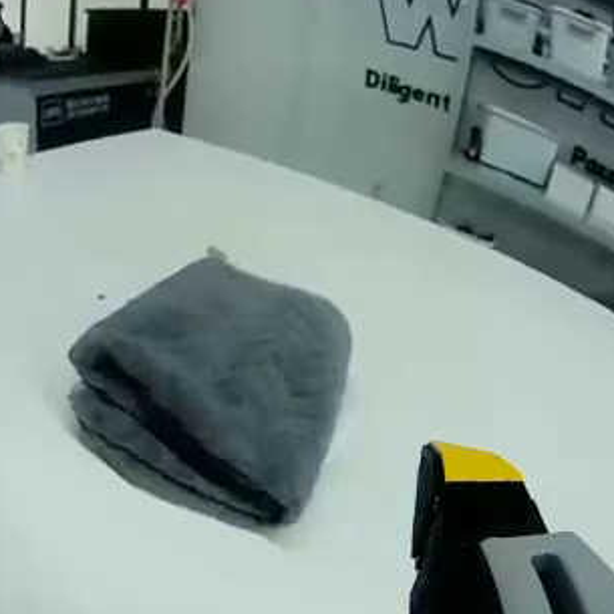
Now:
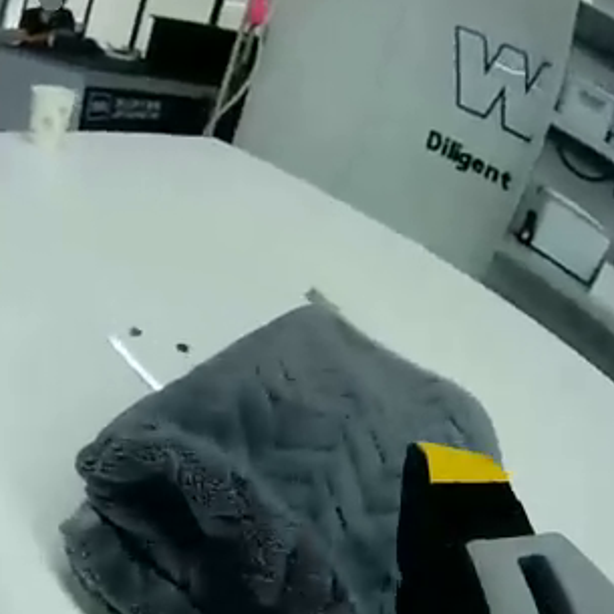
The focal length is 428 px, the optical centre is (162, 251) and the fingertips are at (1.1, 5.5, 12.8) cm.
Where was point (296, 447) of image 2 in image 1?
[183, 336]
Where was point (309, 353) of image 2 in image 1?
[198, 285]
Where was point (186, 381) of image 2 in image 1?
[122, 311]
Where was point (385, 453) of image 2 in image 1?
[241, 334]
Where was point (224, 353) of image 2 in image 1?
[143, 294]
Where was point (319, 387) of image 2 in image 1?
[201, 302]
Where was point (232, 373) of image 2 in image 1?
[148, 302]
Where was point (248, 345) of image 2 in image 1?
[159, 287]
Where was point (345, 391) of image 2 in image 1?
[219, 302]
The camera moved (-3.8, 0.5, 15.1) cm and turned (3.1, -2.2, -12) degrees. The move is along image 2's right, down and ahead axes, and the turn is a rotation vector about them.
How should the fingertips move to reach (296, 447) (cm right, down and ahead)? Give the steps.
Same point in image 1: (183, 336)
Lens distortion: too large to triangulate
Depth ≈ 14.1 cm
Right of the camera ≈ 5.0 cm
Down from the camera ≈ 7.3 cm
Offset = (right, down, depth) - fingertips = (5.0, 7.3, 14.1) - (1.1, 5.5, 12.8) = (3.9, 1.8, 1.3) cm
Would the fingertips close on that exact spot? maybe
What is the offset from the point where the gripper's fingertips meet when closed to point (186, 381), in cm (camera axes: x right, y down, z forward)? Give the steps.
Same point in image 1: (122, 311)
Lens distortion: small
Corrected for the turn = (122, 311) rotated by (-3.1, 2.2, 12) degrees = (124, 326)
Parallax in x = 124 - 186 = -62 px
Pixels from centre = 124 - 162 = -38 px
Depth = (focal length * move right - pixels from centre * move ahead) / parallax = (428 * (-3.8) - (-38) * 15.1) / (-62) = (-1626.4 - (-573.8)) / (-62) = -1052.6 / (-62) = 17.0 cm
Right of the camera ≈ 1.0 cm
Down from the camera ≈ 5.4 cm
Offset = (right, down, depth) - fingertips = (1.0, 5.4, 17.0) - (1.1, 5.5, 12.8) = (-0.1, -0.1, 4.2) cm
Would the fingertips close on that exact spot? no
